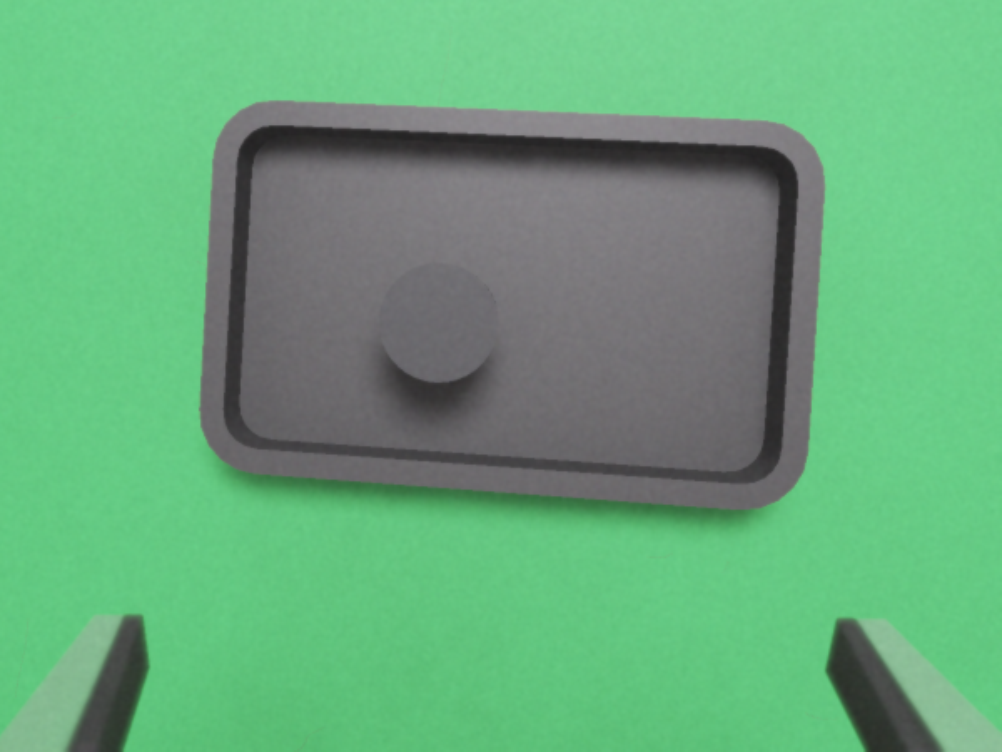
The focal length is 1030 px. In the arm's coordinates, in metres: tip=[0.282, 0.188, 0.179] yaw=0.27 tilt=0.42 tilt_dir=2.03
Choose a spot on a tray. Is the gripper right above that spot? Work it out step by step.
Tray: at (581, 268)
Where the gripper would land: (490, 473)
Offset right in the picture ≈ 0.022 m
Offset up in the picture ≈ 0.051 m
Picture right, in the arm's axes = (cos(yaw), sin(yaw)) = (cos(0.27), sin(0.27)) = (0.964, 0.267)
Picture up, in the arm's axes = (-sin(yaw), cos(yaw)) = (-0.267, 0.964)
Move = offset right × picture right + offset up × picture up = 0.022 × (0.964, 0.267) + 0.051 × (-0.267, 0.964) = (0.008, 0.055) m
Goal = tip + move = (0.282, 0.188) + (0.008, 0.055) = (0.290, 0.243) m
Length of the move = √(0.008² + 0.055²) = 0.056 m
Lined up (within 0.02 m)? 0.056 ≥ 0.02, so no
